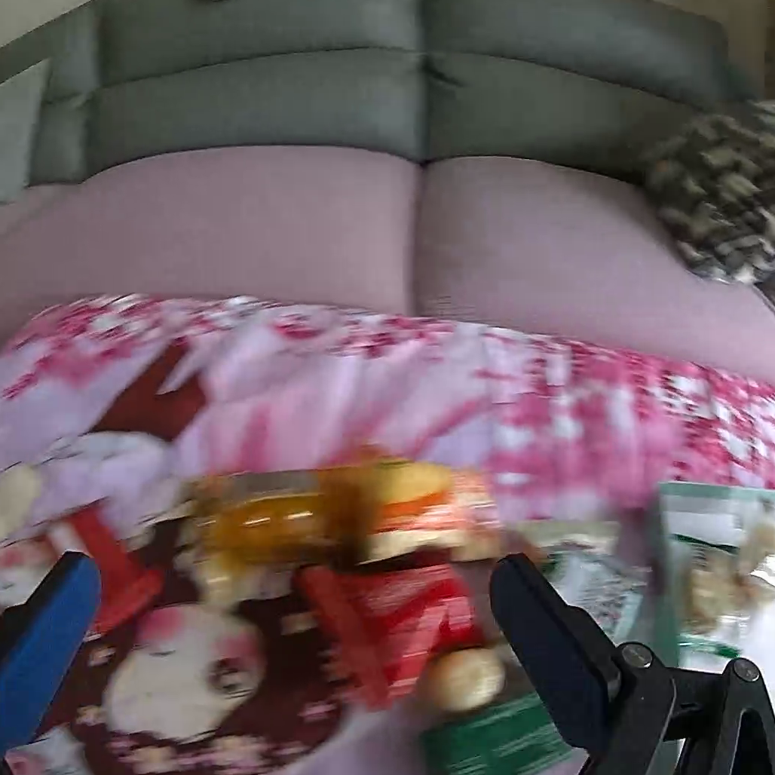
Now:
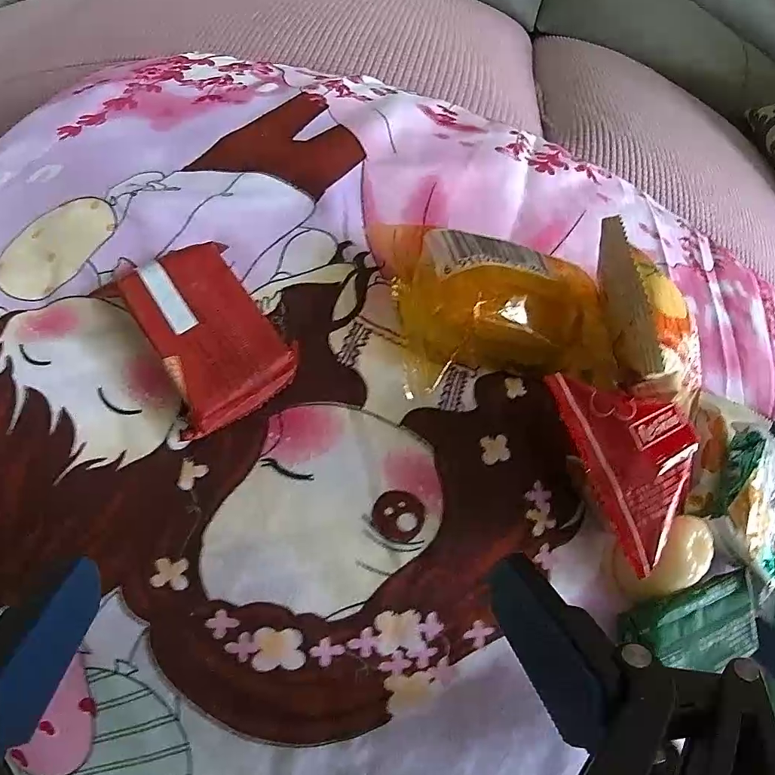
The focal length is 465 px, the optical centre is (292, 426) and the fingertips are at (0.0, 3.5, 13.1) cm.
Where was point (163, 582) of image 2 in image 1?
[83, 721]
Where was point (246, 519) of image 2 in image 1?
[130, 682]
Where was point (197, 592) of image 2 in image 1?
[103, 726]
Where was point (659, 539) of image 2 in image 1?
[395, 685]
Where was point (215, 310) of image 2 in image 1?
[101, 552]
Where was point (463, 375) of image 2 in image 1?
[274, 572]
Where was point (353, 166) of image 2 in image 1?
[200, 413]
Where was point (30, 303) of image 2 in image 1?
out of view
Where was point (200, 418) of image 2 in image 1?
[99, 621]
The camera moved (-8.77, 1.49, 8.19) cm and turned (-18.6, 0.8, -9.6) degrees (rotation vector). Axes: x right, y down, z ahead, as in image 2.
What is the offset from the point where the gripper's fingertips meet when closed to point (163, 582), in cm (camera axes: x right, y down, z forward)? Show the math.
Same point in image 1: (83, 721)
Lens distortion: too large to triangulate
Depth by eye ~ 14.6 cm
Right of the camera ~ -4.4 cm
Down from the camera ~ 5.3 cm
Offset = (right, down, depth) - fingertips = (-4.4, 5.3, 14.6) - (0.0, 3.5, 13.1) = (-4.4, 1.8, 1.5) cm
Is that point where the fingertips would close? no
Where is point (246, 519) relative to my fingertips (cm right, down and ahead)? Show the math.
Same point in image 1: (130, 682)
Lens distortion: too large to triangulate
Depth by eye ~ 15.6 cm
Right of the camera = (x - centre x) * depth / focal length = (246 - 292) * 15.6 / 465 = -1.5 cm
Down from the camera = (y - centre y) * depth / focal length = (519 - 426) * 15.6 / 465 = 3.1 cm
Offset = (right, down, depth) - fingertips = (-1.5, 3.1, 15.6) - (0.0, 3.5, 13.1) = (-1.5, -0.4, 2.5) cm
Is that point where the fingertips would close? no
